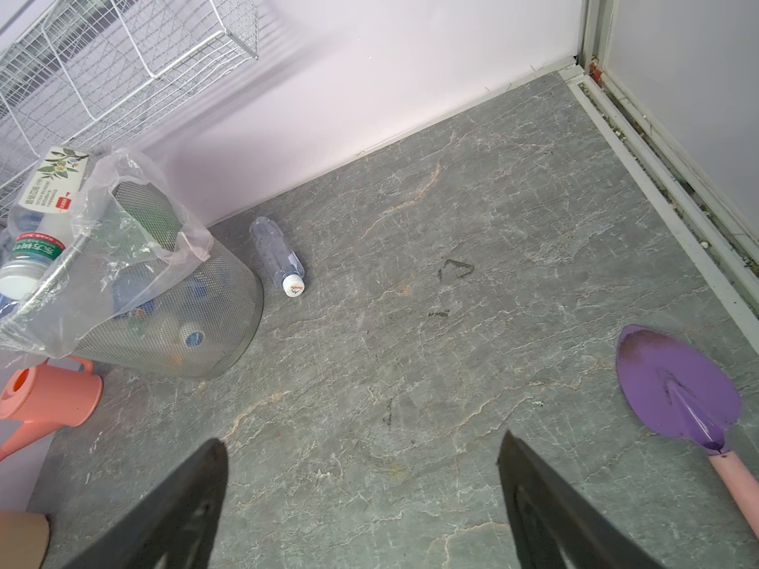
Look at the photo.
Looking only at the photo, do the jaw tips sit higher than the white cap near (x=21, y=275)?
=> No.
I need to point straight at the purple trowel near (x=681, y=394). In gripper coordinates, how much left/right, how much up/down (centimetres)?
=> Move the gripper 27.5 centimeters to the right and 12.1 centimeters down.
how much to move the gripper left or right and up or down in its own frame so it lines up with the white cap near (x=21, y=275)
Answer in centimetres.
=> The in-plane displacement from the gripper axis to the white cap near (x=21, y=275) amounts to 36.1 centimeters to the left and 6.8 centimeters down.
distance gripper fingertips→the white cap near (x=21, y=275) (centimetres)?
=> I estimate 44.2 centimeters.
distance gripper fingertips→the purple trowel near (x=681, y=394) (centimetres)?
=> I estimate 33.0 centimeters.
